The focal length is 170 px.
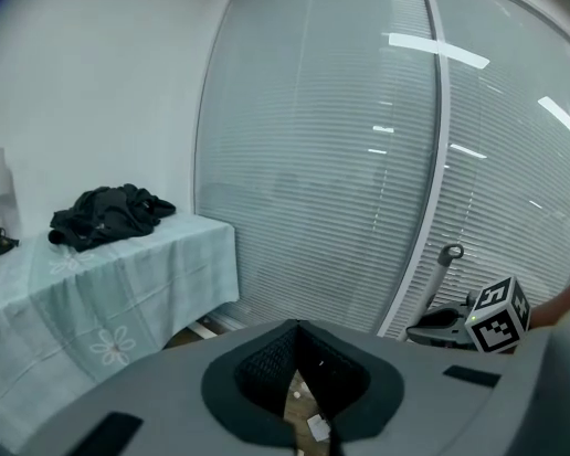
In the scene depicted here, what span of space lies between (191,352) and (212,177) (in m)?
0.877

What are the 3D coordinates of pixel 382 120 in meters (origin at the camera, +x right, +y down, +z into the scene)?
(0.334, -0.381, 0.479)

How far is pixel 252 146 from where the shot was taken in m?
0.691

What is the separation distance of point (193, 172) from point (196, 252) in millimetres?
486

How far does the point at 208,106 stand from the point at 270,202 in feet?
2.075

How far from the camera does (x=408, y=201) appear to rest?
500 mm

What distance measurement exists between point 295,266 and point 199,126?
887mm

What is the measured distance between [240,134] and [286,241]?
529mm

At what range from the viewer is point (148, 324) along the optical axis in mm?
432

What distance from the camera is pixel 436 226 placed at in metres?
0.460

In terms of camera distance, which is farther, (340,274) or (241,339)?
(340,274)

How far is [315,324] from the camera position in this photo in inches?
3.77

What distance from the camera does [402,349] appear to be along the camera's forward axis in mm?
57

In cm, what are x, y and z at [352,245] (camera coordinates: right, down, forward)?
(26.1, 6.7, 60.8)

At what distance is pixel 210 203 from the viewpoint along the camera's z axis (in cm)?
85.0

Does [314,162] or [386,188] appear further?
[314,162]

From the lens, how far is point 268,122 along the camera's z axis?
0.640 meters

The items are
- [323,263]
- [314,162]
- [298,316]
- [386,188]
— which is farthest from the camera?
[298,316]

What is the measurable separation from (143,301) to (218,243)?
380 mm

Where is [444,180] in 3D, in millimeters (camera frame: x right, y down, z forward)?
(535, -171, 421)

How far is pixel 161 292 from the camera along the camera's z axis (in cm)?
48.6

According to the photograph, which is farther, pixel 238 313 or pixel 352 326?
pixel 238 313

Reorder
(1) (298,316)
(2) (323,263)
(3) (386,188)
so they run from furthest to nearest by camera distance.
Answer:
(1) (298,316), (2) (323,263), (3) (386,188)
